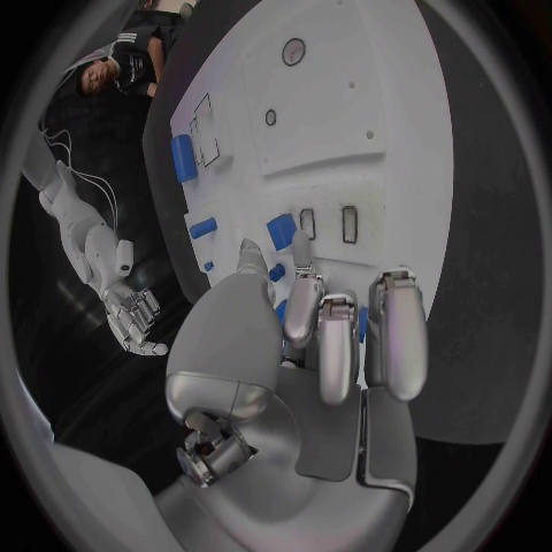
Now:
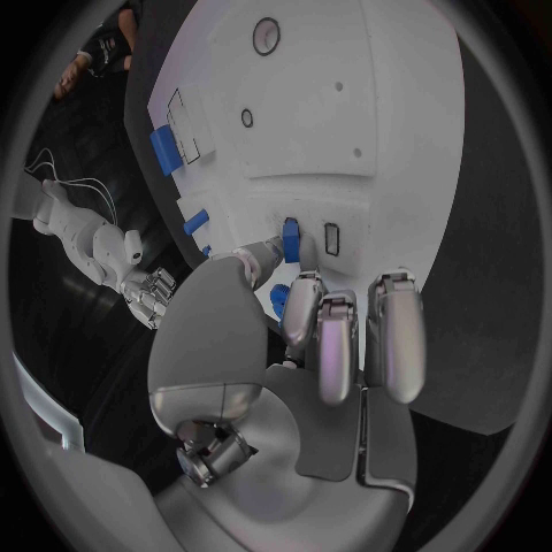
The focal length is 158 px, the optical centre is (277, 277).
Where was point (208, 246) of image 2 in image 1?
[211, 262]
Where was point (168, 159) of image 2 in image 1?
[184, 167]
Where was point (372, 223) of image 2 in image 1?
[386, 203]
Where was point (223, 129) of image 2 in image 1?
[244, 134]
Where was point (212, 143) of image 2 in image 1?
[231, 149]
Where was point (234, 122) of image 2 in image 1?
[257, 122]
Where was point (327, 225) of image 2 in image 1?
[344, 210]
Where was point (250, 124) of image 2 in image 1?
[272, 123]
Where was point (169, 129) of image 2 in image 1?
[189, 138]
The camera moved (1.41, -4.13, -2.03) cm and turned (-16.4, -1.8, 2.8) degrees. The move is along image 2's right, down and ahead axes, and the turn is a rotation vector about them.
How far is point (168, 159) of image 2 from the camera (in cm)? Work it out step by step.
Same point in image 1: (184, 167)
Lens distortion: too large to triangulate
Estimated depth ≈ 17.0 cm
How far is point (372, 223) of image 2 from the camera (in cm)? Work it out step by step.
Same point in image 1: (386, 203)
Lens distortion: too large to triangulate
Estimated depth ≈ 9.4 cm
